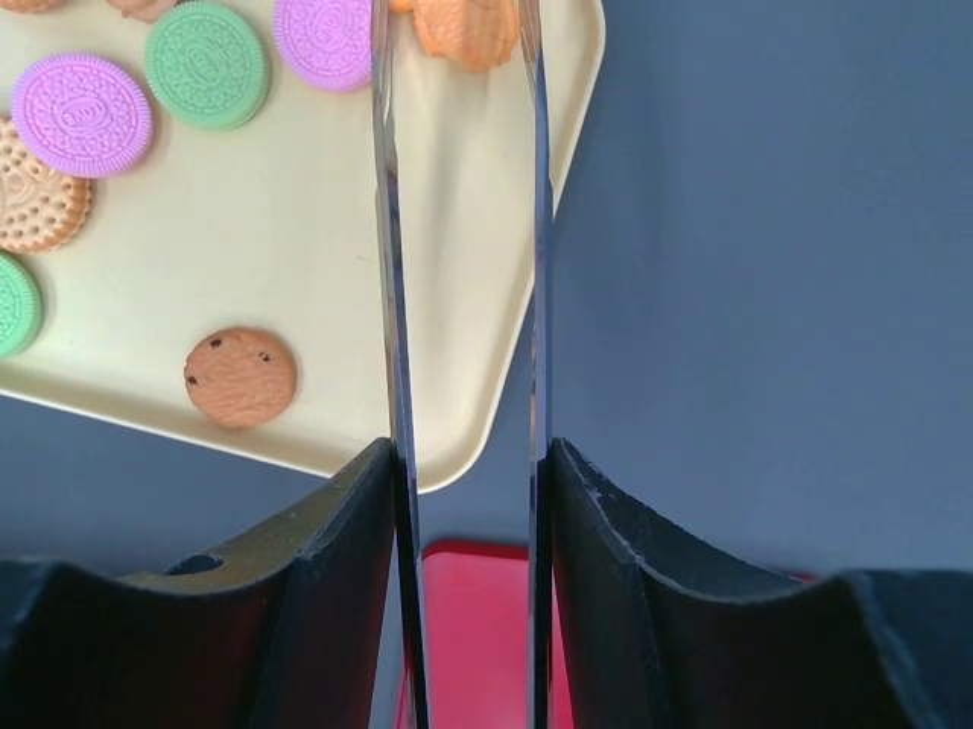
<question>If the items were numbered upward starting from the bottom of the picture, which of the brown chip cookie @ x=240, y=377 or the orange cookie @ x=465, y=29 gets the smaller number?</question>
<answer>The brown chip cookie</answer>
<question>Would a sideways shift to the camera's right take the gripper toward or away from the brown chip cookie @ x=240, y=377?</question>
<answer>Away from</answer>
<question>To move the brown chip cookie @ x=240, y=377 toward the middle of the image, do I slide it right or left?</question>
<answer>Right</answer>
